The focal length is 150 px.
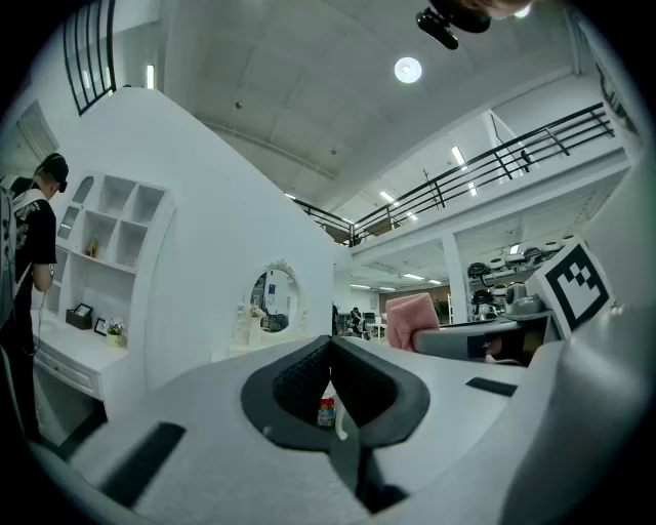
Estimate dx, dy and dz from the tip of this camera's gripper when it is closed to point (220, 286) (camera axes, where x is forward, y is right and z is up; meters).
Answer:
(1.021, -0.910, -0.168)

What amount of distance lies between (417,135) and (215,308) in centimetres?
468.7

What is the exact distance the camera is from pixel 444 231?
245.3cm

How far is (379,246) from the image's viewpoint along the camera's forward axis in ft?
12.256

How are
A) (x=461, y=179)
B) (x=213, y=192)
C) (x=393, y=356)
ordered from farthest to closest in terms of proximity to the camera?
(x=461, y=179), (x=213, y=192), (x=393, y=356)

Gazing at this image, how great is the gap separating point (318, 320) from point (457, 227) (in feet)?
9.047

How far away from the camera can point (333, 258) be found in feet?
6.520

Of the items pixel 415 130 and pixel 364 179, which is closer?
pixel 415 130

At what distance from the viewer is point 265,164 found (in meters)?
4.707

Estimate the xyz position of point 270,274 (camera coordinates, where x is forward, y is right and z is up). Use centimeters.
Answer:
(142.9, -56.5, -13.6)

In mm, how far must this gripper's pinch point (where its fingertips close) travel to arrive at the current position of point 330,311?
1670

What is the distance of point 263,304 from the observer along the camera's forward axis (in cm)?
132.2

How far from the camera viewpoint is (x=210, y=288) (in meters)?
1.076

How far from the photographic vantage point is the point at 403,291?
19.704 feet

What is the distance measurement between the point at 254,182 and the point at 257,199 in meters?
0.223

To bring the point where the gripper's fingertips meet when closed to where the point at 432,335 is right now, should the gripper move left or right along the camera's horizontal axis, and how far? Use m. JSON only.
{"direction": "right", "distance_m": 0.095}

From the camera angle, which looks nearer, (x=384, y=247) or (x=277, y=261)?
(x=277, y=261)

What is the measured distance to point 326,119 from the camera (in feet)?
10.714

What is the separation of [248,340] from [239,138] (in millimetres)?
5641

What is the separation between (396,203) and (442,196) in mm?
1202

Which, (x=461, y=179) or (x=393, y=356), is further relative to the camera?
(x=461, y=179)

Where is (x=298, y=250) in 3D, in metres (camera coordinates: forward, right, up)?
(1.681, -0.331, 0.105)

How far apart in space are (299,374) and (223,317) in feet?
4.540

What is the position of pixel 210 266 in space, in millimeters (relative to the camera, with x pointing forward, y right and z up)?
(1111, -989, -50)

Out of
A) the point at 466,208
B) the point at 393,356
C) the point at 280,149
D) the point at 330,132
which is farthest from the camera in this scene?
the point at 280,149

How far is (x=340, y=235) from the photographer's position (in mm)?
4733

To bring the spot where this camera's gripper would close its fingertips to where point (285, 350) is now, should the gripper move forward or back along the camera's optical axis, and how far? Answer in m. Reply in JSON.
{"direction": "back", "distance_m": 0.027}
